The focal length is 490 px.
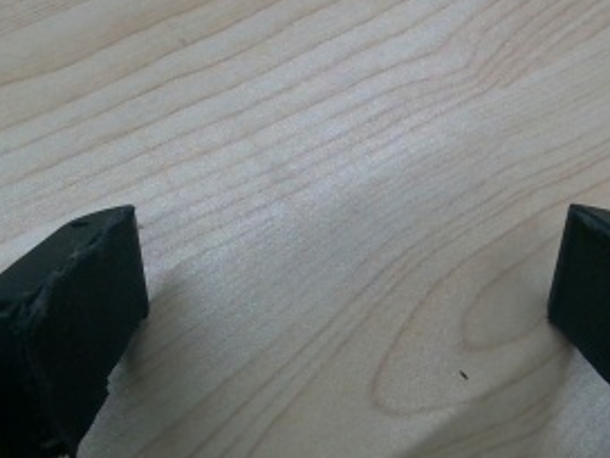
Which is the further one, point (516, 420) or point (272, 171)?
point (272, 171)

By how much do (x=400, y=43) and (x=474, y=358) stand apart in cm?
8.3

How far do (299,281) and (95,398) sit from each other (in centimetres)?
4.5

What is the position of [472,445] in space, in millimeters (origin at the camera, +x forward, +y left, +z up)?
(90, -32, -41)

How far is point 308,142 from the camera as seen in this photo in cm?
11.6

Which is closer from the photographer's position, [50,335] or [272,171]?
[50,335]

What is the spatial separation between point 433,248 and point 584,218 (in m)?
0.03

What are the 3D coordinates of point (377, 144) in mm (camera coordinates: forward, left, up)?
(116, -17, 20)

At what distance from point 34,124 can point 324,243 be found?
0.07 meters

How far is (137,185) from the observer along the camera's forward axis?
111mm

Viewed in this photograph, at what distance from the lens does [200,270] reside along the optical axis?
0.10 metres

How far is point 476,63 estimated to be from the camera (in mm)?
127

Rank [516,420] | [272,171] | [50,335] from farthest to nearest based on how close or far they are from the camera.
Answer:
[272,171] → [516,420] → [50,335]

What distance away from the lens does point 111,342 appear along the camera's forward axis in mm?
80

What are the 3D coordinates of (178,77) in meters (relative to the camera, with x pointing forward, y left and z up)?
(0.124, 0.032, 0.038)

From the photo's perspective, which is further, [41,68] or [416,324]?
[41,68]

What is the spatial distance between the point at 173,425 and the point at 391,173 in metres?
0.07

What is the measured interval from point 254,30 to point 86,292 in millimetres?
87

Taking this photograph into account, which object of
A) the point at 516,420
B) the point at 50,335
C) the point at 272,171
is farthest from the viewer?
the point at 272,171

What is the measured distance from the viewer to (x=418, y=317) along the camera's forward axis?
99 millimetres

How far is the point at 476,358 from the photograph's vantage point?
9.6 centimetres

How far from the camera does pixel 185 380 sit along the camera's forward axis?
94 mm

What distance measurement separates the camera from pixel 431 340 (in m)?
0.10
